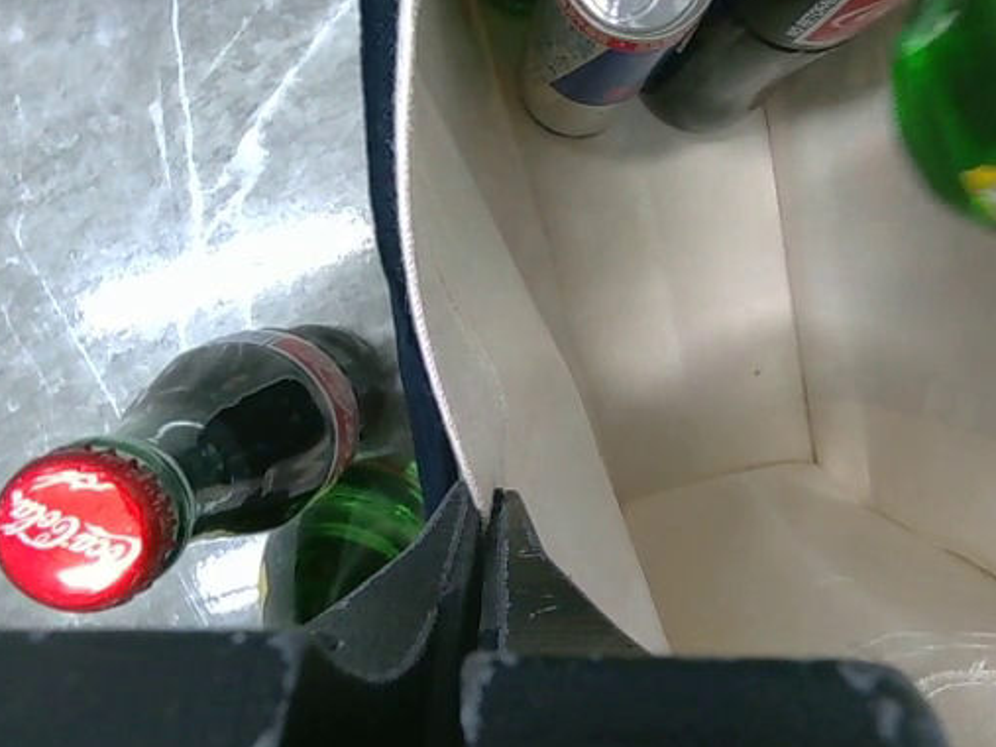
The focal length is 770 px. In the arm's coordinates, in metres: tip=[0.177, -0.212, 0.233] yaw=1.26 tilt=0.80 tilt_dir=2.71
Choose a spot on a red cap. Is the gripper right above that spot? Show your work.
Red cap: pixel (152, 498)
Going straight down, the gripper lands at: (453, 409)
Gap right in the image ~ -0.058 m
Gap up in the image ~ 0.004 m
Image right, in the arm's axes = (cos(yaw), sin(yaw)) = (cos(1.26), sin(1.26)) = (0.306, 0.952)
Image up, in the arm's axes = (-sin(yaw), cos(yaw)) = (-0.952, 0.306)
Move = gap right * image right + gap up * image up = -0.058 * (0.306, 0.952) + 0.004 * (-0.952, 0.306) = (-0.022, -0.054) m
New position = tip + move = (0.177, -0.212) + (-0.022, -0.054) = (0.155, -0.266) m
Distance to move = sqrt((-0.022)**2 + (-0.054)**2) = 0.058 m
Lined up (within 0.02 m)? 0.058 >= 0.02, so no
